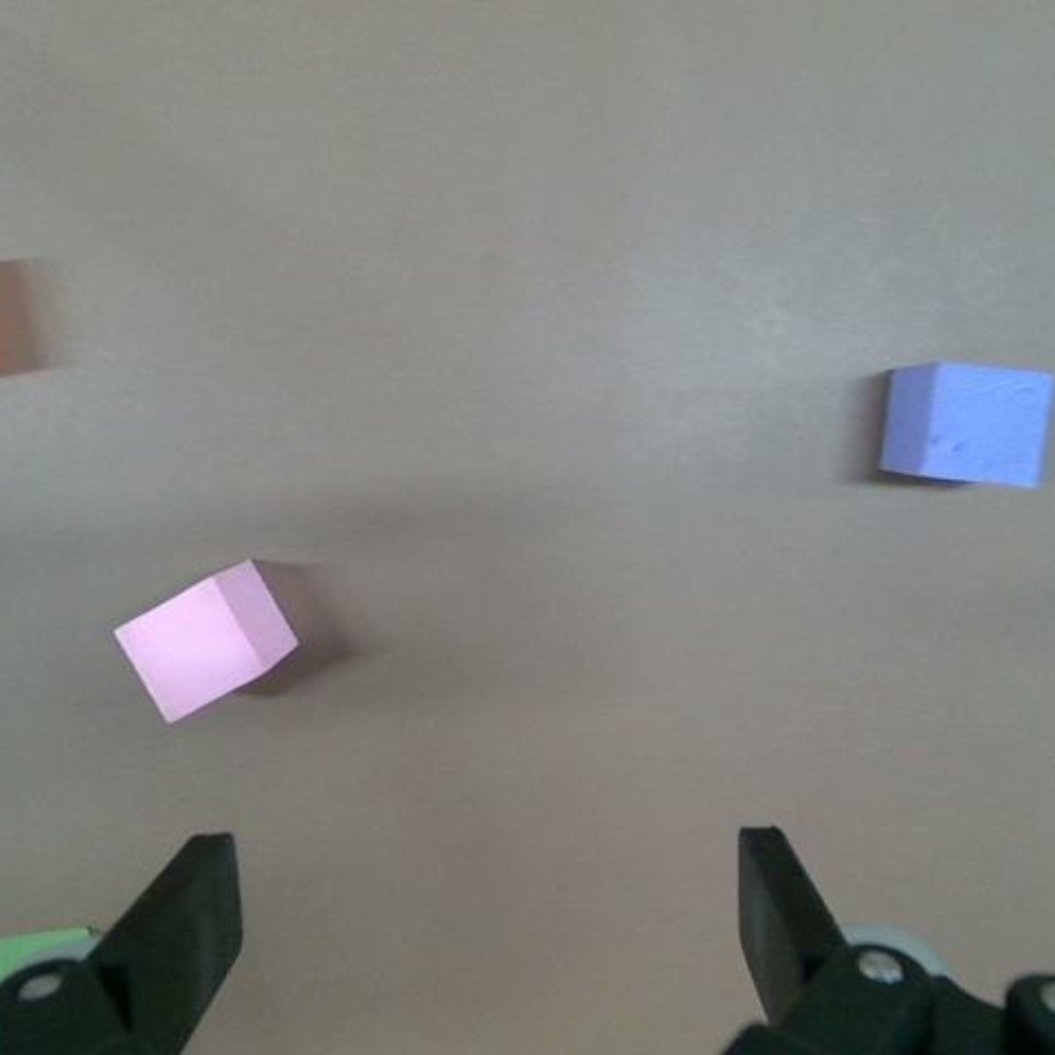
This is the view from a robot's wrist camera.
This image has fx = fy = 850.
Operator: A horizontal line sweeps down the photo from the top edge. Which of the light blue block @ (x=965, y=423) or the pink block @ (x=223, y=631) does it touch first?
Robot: The light blue block.
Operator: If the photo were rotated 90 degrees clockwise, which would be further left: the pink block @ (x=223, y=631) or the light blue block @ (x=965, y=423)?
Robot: The pink block.
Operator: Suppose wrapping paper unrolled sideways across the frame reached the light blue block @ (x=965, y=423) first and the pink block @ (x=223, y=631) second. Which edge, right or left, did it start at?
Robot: Right.
